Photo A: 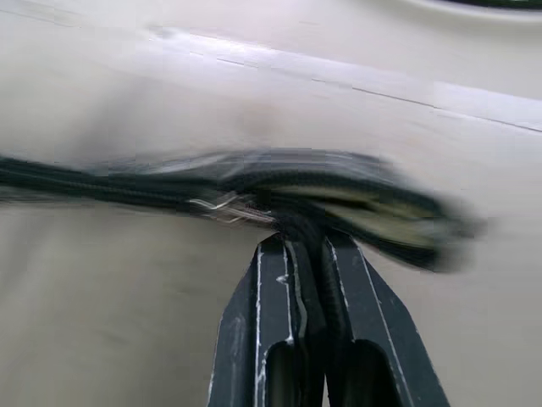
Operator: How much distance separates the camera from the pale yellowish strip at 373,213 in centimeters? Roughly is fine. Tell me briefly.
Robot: Close to 9 cm.
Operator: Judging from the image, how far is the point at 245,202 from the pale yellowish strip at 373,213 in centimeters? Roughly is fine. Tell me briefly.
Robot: Close to 3 cm.
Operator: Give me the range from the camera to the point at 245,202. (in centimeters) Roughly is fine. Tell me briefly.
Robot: Approximately 9 cm.
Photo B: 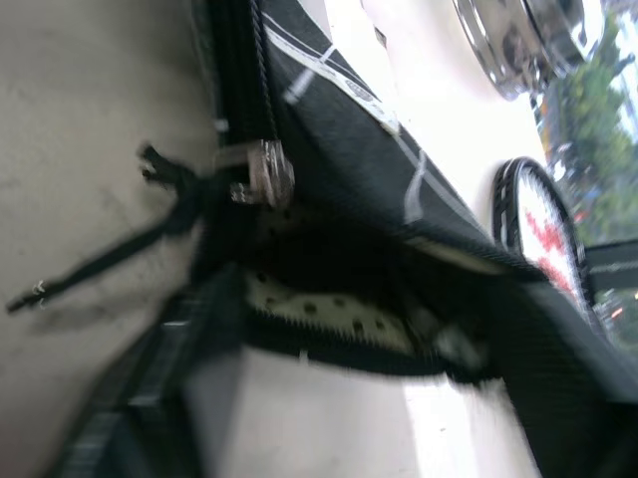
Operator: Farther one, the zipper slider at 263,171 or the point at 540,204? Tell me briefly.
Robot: The point at 540,204, I'd say.
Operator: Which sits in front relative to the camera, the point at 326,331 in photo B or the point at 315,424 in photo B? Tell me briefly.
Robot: The point at 326,331 in photo B sits closer.
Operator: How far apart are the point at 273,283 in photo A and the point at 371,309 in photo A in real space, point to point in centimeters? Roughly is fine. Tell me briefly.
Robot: Roughly 2 cm.
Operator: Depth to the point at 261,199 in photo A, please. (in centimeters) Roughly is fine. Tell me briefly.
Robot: About 9 cm from the camera.
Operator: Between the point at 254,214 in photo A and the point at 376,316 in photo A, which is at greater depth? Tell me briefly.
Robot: The point at 254,214 in photo A, it's more distant.
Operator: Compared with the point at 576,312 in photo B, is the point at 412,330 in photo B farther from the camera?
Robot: yes
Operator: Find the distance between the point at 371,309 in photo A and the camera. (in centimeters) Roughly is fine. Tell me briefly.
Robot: That's 6 cm.
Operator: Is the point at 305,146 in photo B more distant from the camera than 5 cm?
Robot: yes
